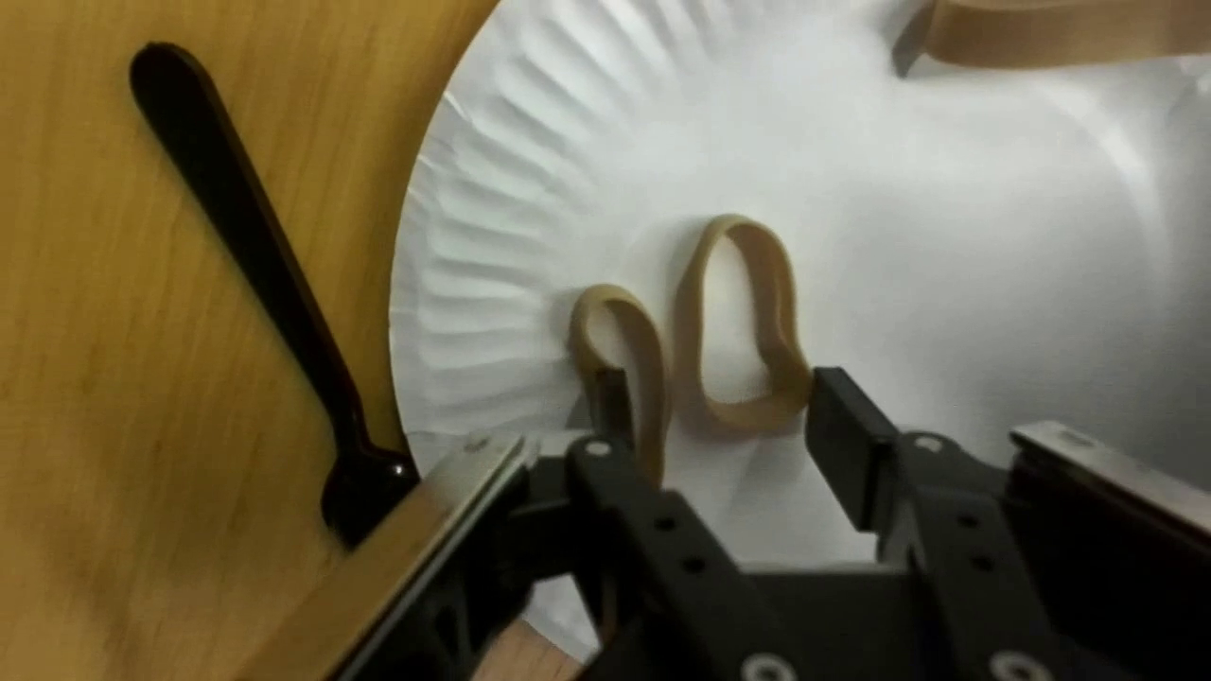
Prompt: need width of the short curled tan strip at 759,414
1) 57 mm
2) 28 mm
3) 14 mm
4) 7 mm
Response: 2)

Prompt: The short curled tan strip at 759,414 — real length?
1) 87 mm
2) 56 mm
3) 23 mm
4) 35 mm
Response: 2)

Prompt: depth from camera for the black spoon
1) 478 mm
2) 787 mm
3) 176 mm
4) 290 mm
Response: 3)

